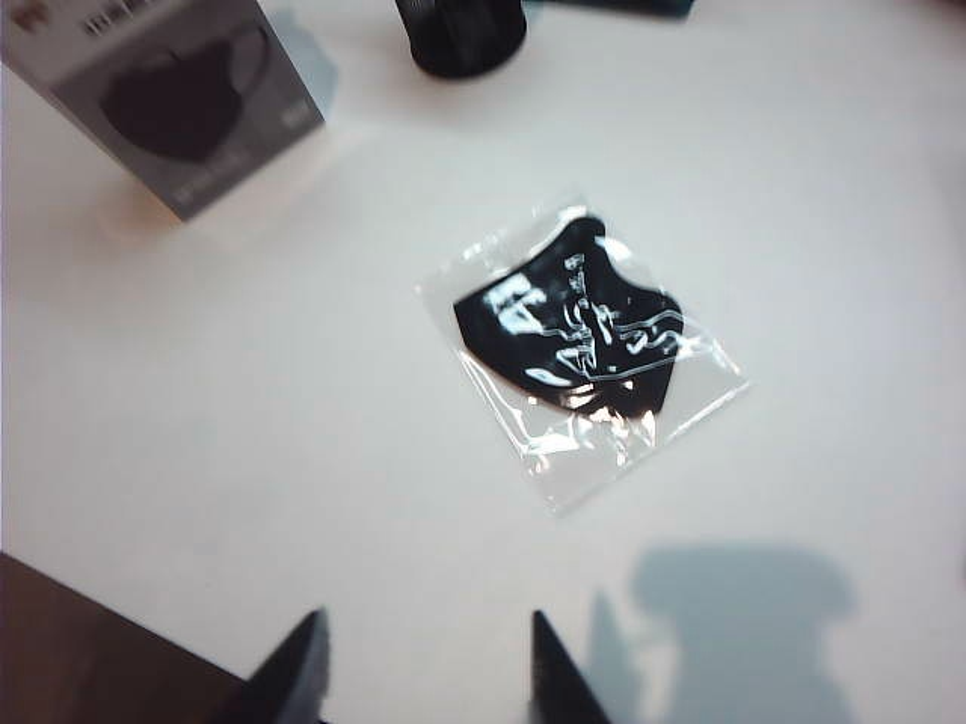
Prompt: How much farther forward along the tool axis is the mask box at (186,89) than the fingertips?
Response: about 36.4 cm

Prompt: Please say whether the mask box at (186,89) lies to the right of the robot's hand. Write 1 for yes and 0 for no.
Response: 0

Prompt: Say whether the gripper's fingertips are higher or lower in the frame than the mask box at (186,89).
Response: lower

